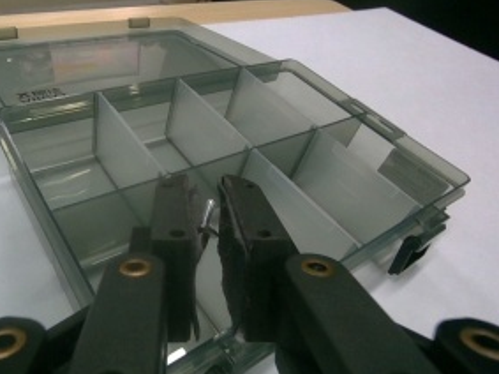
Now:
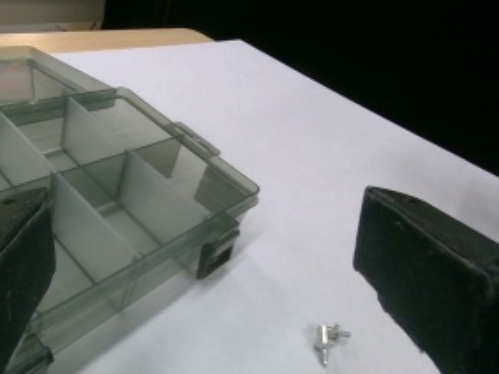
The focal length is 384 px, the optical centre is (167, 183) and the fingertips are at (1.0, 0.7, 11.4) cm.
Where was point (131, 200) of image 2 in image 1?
[310, 180]
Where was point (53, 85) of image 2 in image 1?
[207, 57]
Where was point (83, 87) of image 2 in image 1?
[240, 59]
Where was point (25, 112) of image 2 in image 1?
[204, 83]
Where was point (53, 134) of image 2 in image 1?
[220, 107]
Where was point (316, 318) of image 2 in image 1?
out of view
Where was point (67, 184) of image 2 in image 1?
[266, 161]
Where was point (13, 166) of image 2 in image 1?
[189, 138]
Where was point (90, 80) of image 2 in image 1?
[249, 52]
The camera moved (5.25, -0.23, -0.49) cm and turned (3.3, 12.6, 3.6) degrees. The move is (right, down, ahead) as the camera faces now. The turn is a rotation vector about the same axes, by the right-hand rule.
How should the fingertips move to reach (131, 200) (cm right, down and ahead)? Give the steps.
Match in image 1: (310, 180)
Lens distortion: small
With the camera's turn undone = (310, 180) rotated by (-3.3, -12.6, -3.6) degrees = (220, 196)
Parallax in x = 220 − 131 = 89 px
Pixels from centre = 220 − 167 = 53 px
Depth = (focal length × move right − pixels from centre × move ahead) ÷ parallax = (384 × 5.25 − 53 × (-0.49)) ÷ 89 = (2016 − (-25.97)) ÷ 89 = 2041.97 ÷ 89 = 22.9 cm
Right of the camera = (x − centre x) × depth ÷ focal length = (131 − 167) × 22.9 ÷ 384 = -2.1 cm
Down from the camera = (y − centre y) × depth ÷ focal length = (200 − 183) × 22.9 ÷ 384 = 1.0 cm
Offset = (right, down, depth) − fingertips = (-2.1, 1.0, 22.9) − (1.0, 0.7, 11.4) = (-3.1, 0.3, 11.5) cm
Between the fingers? no
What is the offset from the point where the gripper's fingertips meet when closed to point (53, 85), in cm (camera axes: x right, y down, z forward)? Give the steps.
Match in image 1: (207, 57)
Lens distortion: small
With the camera's turn undone = (207, 57) rotated by (-3.3, -12.6, -3.6) degrees = (115, 81)
Parallax in x = 115 − 53 = 62 px
Pixels from centre = 115 − 167 = -52 px
Depth = (focal length × move right − pixels from centre × move ahead) ÷ parallax = (384 × 5.25 − (-52) × (-0.49)) ÷ 62 = (2016 − 25.48) ÷ 62 = 1990.52 ÷ 62 = 32.1 cm
Right of the camera = (x − centre x) × depth ÷ focal length = (53 − 167) × 32.1 ÷ 384 = -9.5 cm
Down from the camera = (y − centre y) × depth ÷ focal length = (85 − 183) × 32.1 ÷ 384 = -8.2 cm
Offset = (right, down, depth) − fingertips = (-9.5, -8.2, 32.1) − (1.0, 0.7, 11.4) = (-10.5, -8.9, 20.7) cm
Between the fingers? no
